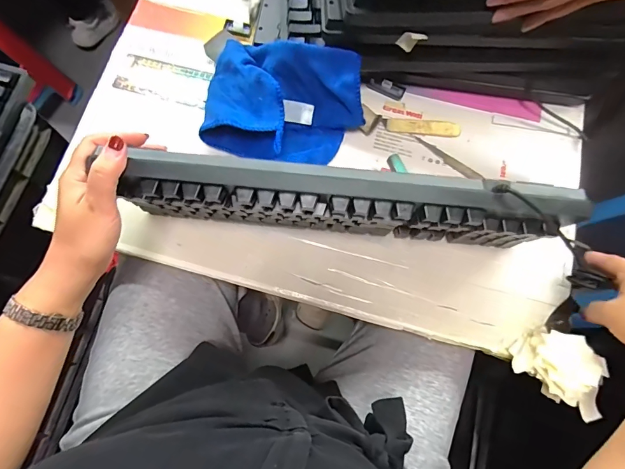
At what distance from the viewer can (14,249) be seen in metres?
0.488

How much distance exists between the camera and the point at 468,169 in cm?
48.5

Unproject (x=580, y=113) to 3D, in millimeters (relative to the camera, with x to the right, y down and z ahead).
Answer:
(354, -160, 502)

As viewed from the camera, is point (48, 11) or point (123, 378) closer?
point (123, 378)

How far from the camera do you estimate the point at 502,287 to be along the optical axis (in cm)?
44.2

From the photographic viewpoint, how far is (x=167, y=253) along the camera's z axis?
451 mm

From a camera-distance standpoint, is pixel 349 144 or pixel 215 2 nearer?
pixel 349 144

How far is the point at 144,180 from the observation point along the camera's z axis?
336 millimetres

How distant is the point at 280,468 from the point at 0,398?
25.0 cm

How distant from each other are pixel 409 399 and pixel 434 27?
42.7 centimetres

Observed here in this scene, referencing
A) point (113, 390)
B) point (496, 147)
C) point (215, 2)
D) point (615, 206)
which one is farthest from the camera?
point (615, 206)

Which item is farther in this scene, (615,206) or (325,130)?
(615,206)

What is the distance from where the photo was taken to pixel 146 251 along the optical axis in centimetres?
44.9

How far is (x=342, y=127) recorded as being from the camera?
48.1 centimetres

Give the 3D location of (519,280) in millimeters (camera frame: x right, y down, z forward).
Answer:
(241, 54, 443)

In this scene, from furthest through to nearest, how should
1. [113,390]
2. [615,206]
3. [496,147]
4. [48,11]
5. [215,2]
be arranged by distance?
1. [48,11]
2. [615,206]
3. [215,2]
4. [496,147]
5. [113,390]

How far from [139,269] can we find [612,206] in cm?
102.6

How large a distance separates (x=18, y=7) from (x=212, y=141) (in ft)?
3.611

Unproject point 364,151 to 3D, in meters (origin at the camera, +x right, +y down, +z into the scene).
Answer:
(0.066, -0.106, 0.488)

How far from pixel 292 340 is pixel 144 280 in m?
0.691

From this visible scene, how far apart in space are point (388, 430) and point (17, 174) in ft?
1.678

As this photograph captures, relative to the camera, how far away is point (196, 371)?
1.487ft

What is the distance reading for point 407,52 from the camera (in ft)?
1.429
